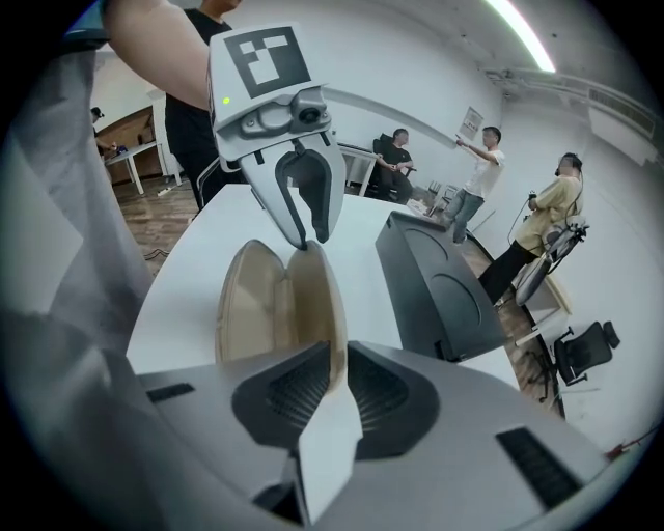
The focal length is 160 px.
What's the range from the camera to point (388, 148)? About 190.7 cm.
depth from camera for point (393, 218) About 25.6 cm.
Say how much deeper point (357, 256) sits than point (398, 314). About 7.3 cm.
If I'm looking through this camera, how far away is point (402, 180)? About 181.3 cm.
